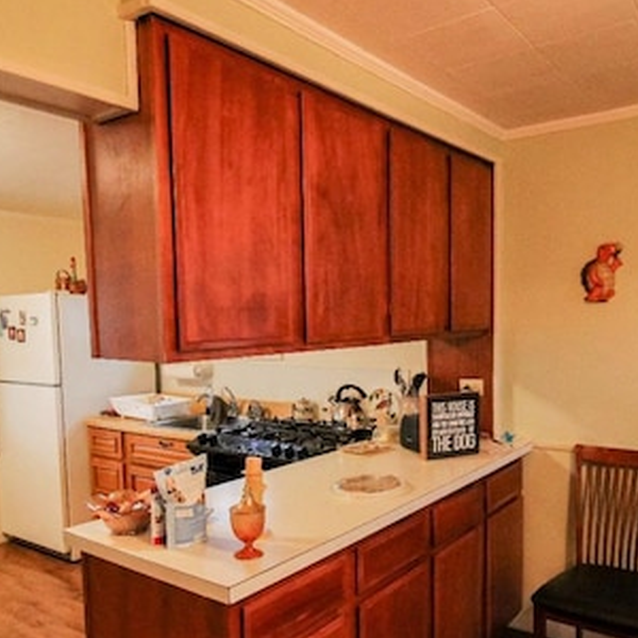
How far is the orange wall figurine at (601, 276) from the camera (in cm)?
283.2
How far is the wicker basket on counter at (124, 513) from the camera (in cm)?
180.5
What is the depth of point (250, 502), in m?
1.659
